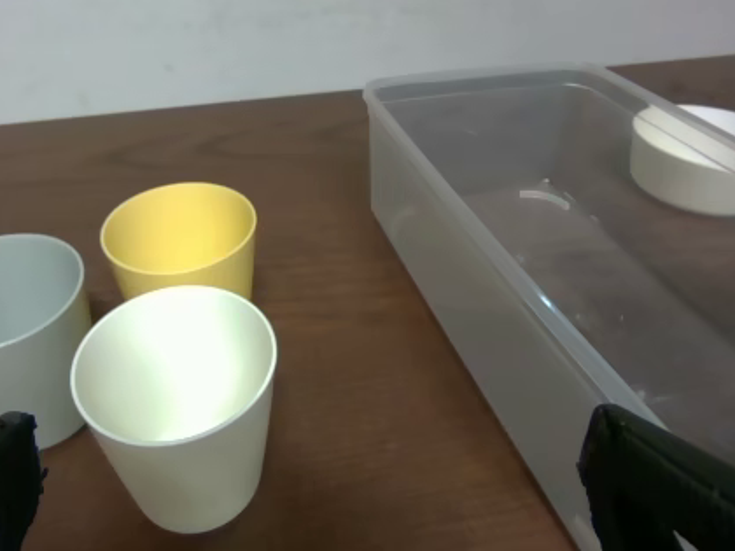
Approach-axis distance from fingertips to the container at (x=613, y=298), please.
232 mm
how much further does the gripper need to advance to be level with the yellow cup
215 mm
Left of the end effector or right of it, where's the container at (x=613, y=298)?
right
Is the yellow cup located on the left relative to the gripper in this image?
yes
